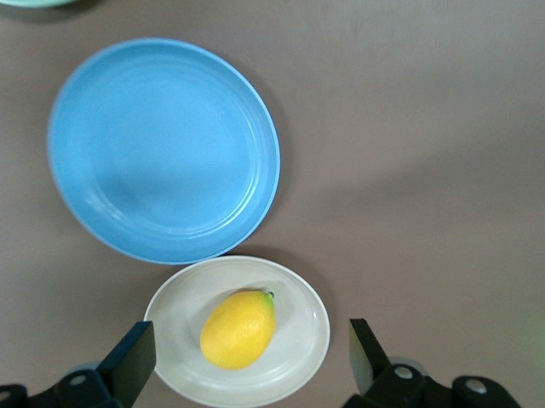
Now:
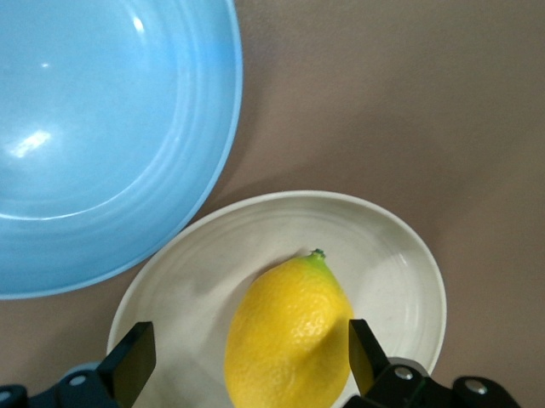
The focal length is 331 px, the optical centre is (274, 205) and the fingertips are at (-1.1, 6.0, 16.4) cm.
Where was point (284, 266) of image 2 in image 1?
[252, 293]
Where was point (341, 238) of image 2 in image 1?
[287, 290]
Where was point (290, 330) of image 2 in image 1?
[241, 323]
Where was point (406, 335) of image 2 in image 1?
[303, 356]
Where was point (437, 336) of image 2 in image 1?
[317, 363]
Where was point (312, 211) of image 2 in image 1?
[278, 272]
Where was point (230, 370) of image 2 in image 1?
[207, 329]
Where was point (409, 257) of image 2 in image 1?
[318, 317]
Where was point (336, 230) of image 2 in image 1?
[287, 285]
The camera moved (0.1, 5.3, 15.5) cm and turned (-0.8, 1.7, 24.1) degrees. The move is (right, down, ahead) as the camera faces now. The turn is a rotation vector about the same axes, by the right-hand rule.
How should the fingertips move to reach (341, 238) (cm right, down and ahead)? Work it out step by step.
Same point in image 1: (287, 290)
Lens distortion: small
With the camera's turn undone = (287, 290) rotated by (0.8, -1.7, -24.1) degrees = (310, 274)
Parallax in y = 274 - 238 = 36 px
Pixels from centre = 274 - 205 = 69 px
Depth = (focal length × move down - pixels from centre × move ahead) / parallax = (331 × 5.3 - 69 × 15.5) / 36 = (1754.3 - 1069.5) / 36 = 684.8 / 36 = 19.0 cm
Right of the camera = (x - centre x) × depth / focal length = (341 - 274) × 19.0 / 331 = 3.8 cm
Down from the camera = (y - centre y) × depth / focal length = (238 - 205) × 19.0 / 331 = 1.9 cm
Offset = (right, down, depth) - fingertips = (3.8, 1.9, 19.0) - (-1.1, 6.0, 16.4) = (4.9, -4.1, 2.6) cm
Would closing now pinch that exact spot? no
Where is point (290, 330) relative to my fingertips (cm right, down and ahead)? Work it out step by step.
Same point in image 1: (241, 323)
Lens distortion: small
With the camera's turn undone = (241, 323) rotated by (0.8, -1.7, -24.1) degrees = (282, 323)
Parallax in x = 282 - 290 = -8 px, too small to triangulate
Estimated depth ≈ 14.5 cm
Right of the camera = (x - centre x) × depth / focal length = (290 - 274) × 14.5 / 331 = 0.7 cm
Down from the camera = (y - centre y) × depth / focal length = (330 - 205) × 14.5 / 331 = 5.5 cm
Offset = (right, down, depth) - fingertips = (0.7, 5.5, 14.5) - (-1.1, 6.0, 16.4) = (1.8, -0.5, -1.9) cm
Would closing now pinch that exact spot? yes
